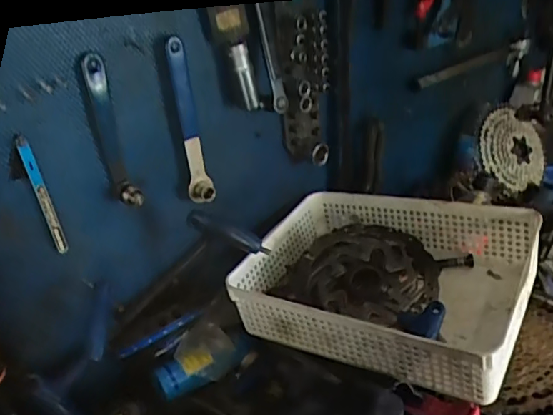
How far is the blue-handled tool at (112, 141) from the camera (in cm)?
54.8
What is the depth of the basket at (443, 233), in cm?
66.7
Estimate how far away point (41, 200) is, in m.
0.53
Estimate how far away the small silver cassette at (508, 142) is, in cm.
105.8
